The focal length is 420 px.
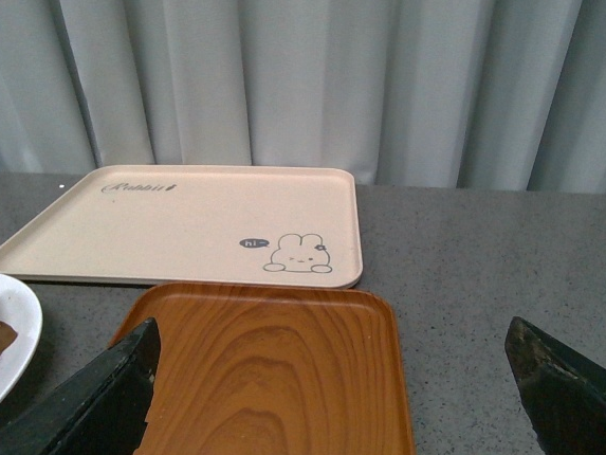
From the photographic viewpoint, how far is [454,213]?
53.6cm

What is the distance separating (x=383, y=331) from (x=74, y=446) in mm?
308

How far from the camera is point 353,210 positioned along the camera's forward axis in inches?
20.45

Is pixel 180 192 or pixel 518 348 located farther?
pixel 180 192

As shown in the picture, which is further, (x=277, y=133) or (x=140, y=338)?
(x=277, y=133)

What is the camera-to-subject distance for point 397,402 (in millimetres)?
295

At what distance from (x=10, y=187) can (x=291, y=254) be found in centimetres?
44.8

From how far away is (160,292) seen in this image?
1.264 feet

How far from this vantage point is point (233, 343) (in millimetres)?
339

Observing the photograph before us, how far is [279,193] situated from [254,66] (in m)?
0.17

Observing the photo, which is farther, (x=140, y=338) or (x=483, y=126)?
(x=483, y=126)

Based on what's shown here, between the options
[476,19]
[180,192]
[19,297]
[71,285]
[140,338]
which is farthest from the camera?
[180,192]

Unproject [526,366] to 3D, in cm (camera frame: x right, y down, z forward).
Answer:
(4.8, 3.0, 9.2)

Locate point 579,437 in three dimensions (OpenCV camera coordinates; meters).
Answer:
(0.051, 0.039, 0.078)

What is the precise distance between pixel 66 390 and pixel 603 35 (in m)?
0.64

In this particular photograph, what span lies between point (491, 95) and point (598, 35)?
12.7 centimetres

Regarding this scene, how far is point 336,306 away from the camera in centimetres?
37.8

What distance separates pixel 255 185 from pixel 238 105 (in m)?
0.11

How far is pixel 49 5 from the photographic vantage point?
1.707 ft

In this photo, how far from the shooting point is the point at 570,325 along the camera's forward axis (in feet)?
1.21

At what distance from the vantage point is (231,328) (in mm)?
353

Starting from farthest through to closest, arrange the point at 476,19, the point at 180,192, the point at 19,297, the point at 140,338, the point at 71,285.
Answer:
the point at 180,192 > the point at 476,19 > the point at 71,285 > the point at 19,297 > the point at 140,338

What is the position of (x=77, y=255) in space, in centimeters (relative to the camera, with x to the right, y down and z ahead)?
(-24.7, 3.1, 45.1)
